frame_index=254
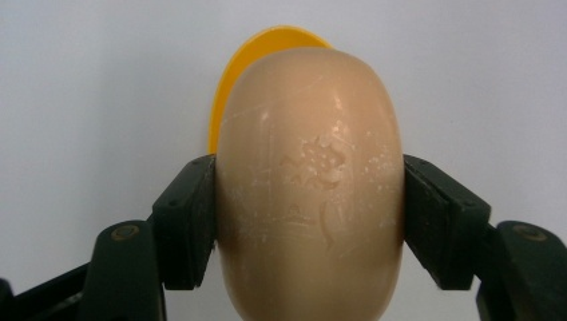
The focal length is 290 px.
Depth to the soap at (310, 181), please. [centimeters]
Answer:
6.8 centimeters
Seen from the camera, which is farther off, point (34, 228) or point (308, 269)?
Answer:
Point (34, 228)
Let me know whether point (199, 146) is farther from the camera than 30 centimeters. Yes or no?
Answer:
No
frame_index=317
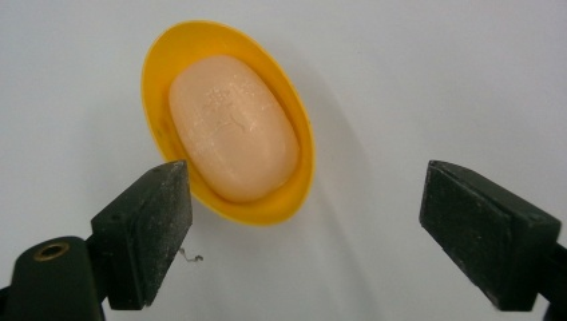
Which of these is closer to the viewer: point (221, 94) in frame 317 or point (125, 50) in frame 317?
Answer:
Point (221, 94) in frame 317
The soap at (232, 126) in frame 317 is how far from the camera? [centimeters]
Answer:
15.1 centimeters
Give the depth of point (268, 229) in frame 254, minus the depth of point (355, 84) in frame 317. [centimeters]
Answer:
-14.0 centimeters
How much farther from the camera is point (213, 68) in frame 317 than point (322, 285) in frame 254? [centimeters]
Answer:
9.2 centimeters
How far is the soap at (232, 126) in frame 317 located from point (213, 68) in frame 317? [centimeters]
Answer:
3.7 centimeters
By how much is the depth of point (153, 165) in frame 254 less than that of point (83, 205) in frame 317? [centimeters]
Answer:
2.9 centimeters
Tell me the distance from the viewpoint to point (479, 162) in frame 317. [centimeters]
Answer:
18.5 centimeters
